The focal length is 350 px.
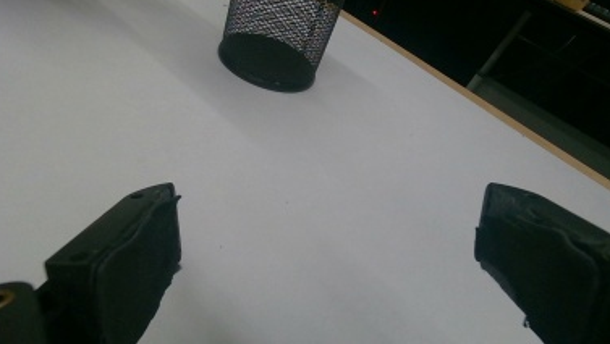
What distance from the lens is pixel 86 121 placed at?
0.182 m

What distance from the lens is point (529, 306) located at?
0.078 m

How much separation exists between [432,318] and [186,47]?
0.250 metres

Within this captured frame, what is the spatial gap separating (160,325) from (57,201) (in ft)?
0.231

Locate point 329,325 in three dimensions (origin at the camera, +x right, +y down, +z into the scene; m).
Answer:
(0.010, 0.066, 0.150)

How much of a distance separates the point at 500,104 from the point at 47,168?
1.744 meters

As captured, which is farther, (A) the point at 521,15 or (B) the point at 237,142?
(A) the point at 521,15

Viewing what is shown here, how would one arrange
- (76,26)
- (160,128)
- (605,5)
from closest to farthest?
(160,128) → (76,26) → (605,5)

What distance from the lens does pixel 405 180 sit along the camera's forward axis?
24.9 centimetres

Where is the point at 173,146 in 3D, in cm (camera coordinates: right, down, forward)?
(-7.2, -1.4, 19.2)

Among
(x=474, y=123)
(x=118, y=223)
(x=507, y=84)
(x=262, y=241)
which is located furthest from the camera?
(x=507, y=84)

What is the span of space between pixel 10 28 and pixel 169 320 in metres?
0.214

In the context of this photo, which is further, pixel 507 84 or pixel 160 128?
pixel 507 84

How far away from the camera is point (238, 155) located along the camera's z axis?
205mm

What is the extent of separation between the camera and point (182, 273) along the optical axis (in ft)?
0.469

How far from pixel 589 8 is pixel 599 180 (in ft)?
3.647

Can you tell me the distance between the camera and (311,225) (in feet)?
0.615

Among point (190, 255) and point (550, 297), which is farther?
point (190, 255)

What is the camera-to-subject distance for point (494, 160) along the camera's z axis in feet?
1.048

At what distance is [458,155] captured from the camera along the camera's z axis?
0.993 feet

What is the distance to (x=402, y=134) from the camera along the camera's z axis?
29.4cm

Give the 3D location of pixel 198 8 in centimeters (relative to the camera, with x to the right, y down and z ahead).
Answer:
(-10.1, -15.5, 33.2)
